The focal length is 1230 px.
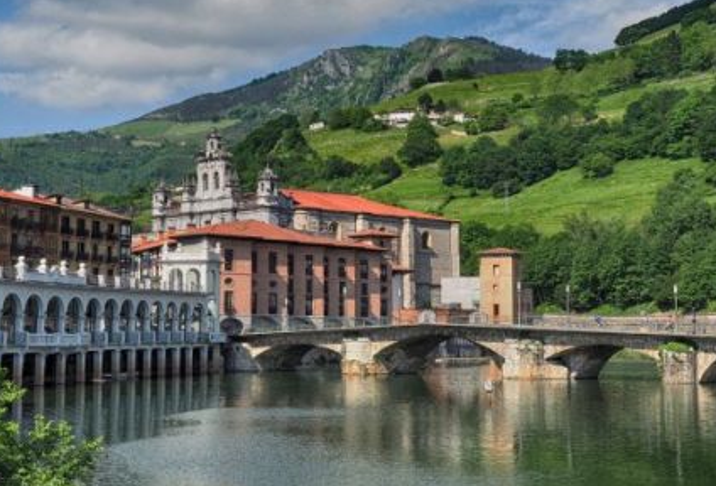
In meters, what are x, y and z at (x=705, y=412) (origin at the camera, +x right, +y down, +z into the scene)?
(22.54, 11.02, 80.15)

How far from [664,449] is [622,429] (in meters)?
8.79

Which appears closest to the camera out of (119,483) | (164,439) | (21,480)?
(21,480)

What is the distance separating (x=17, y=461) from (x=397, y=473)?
3162 centimetres

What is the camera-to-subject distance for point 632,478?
175 ft

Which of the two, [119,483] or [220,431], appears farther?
[220,431]

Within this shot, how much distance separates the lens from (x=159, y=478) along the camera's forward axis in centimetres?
5270

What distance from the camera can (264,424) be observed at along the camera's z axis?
75328mm

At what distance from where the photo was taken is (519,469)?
5616cm

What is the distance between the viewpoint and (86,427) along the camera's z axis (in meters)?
70.7

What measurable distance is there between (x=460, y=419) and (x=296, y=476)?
27753 mm

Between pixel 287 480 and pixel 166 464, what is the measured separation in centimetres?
732

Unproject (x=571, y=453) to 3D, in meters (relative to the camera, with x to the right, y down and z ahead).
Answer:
(10.64, 10.47, 61.49)

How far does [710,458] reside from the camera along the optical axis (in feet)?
194

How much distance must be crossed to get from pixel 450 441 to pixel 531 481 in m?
15.1

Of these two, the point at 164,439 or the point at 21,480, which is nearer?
the point at 21,480

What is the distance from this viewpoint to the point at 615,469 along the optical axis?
55930 mm

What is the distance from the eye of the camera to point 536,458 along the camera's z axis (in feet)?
197

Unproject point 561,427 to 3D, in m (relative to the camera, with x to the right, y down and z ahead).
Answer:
(11.96, 10.87, 72.54)

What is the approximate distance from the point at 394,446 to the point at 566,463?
10.6m

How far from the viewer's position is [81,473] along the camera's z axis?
87.6 feet

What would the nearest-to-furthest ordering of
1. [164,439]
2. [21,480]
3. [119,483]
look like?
1. [21,480]
2. [119,483]
3. [164,439]
